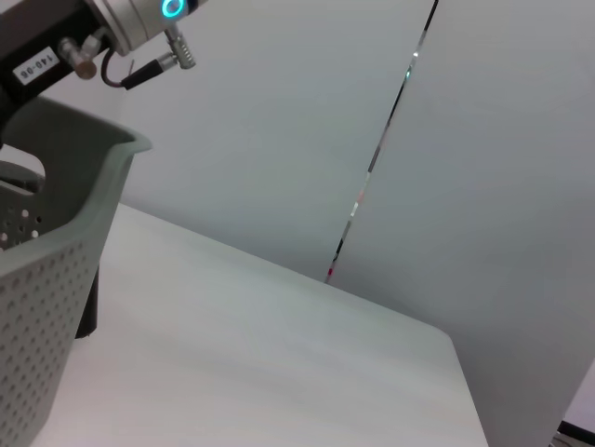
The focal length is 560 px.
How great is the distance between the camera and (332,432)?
464 millimetres

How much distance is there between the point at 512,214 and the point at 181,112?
0.508 metres

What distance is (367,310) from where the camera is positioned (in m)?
0.785

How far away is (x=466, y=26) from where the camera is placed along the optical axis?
78.3 centimetres

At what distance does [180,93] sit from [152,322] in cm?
43.4

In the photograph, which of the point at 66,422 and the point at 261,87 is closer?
the point at 66,422

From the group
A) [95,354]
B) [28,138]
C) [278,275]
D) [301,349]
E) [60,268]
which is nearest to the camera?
[60,268]

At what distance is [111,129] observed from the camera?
34.0 centimetres

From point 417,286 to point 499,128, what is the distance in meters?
0.256

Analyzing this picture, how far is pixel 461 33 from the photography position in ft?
2.576

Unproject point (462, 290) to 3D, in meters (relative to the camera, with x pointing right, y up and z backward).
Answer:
(0.255, -0.094, -0.849)

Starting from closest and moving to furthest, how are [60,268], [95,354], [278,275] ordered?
[60,268]
[95,354]
[278,275]

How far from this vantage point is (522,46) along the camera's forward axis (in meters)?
0.777

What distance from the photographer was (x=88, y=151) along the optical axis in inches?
13.64

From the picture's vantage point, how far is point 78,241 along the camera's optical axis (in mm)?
251

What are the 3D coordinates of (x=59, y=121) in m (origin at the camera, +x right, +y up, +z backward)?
(-0.142, 0.065, -0.349)

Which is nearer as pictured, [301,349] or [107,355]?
[107,355]

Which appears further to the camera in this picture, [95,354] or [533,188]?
[533,188]

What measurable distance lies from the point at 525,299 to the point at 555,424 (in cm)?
20.3

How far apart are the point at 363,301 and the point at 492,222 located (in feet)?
0.721

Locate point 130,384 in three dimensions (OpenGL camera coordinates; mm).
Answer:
(-120, -118, -428)

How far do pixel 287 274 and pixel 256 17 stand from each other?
37.0 centimetres

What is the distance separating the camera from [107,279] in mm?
584
